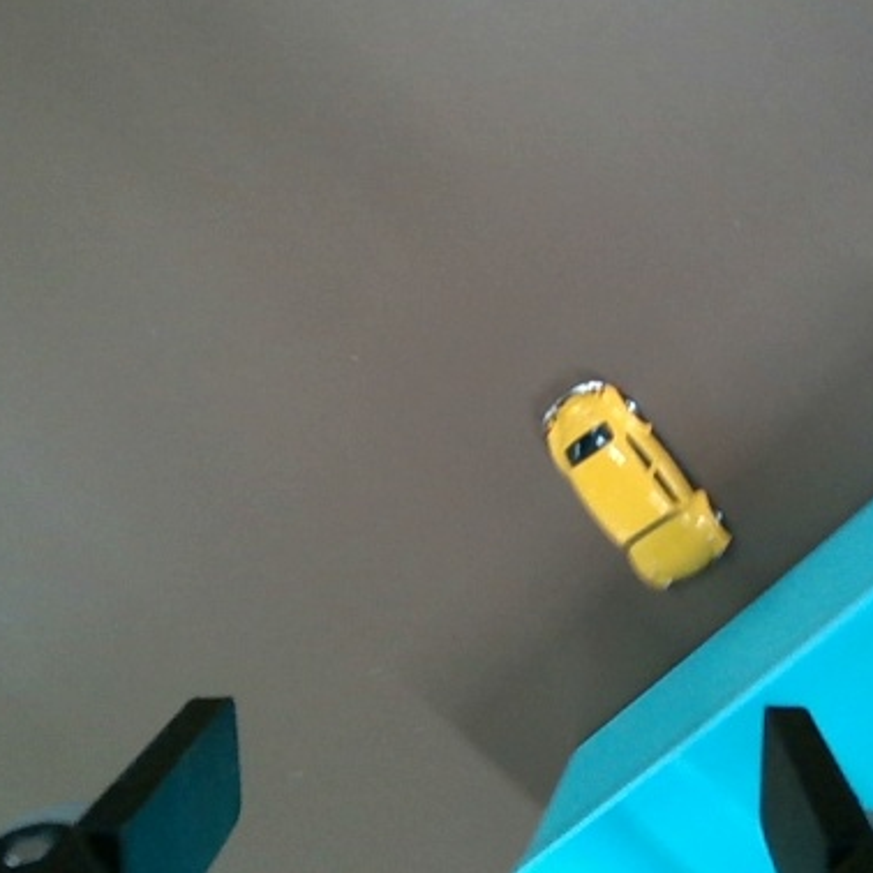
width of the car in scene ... 4.7 cm
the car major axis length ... 10.8 cm
